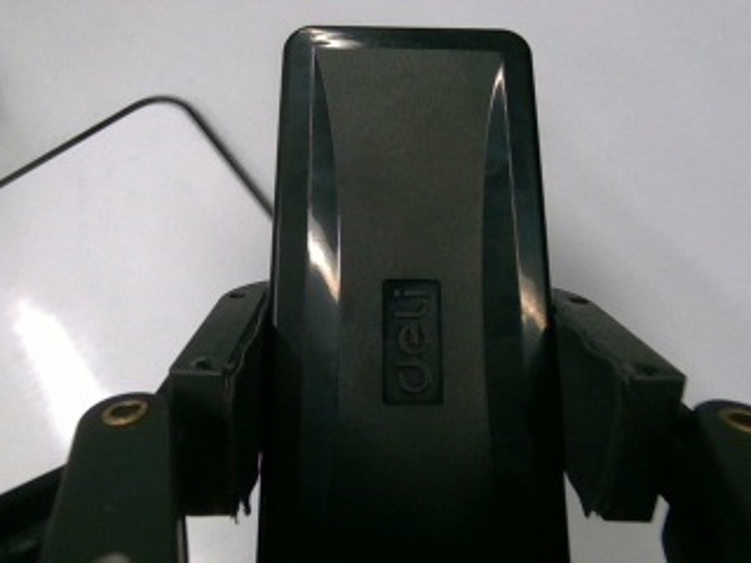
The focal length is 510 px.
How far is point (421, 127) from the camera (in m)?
0.085
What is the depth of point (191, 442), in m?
0.066
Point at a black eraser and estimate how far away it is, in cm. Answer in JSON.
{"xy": [404, 292], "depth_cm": 7.9}
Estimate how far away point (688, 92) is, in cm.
20.4
